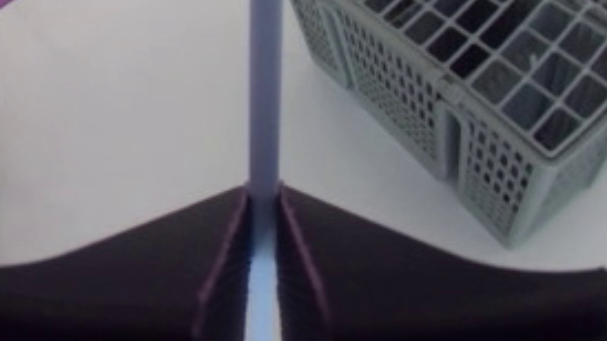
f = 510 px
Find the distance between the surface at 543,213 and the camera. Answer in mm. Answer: ~253mm
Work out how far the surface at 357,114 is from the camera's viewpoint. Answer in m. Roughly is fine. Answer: ~0.35m
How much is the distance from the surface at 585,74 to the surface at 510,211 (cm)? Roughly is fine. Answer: ~8cm
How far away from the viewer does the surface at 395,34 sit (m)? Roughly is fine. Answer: ~0.23m
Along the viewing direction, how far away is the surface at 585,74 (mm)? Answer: ~179mm
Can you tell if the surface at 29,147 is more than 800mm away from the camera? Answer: no
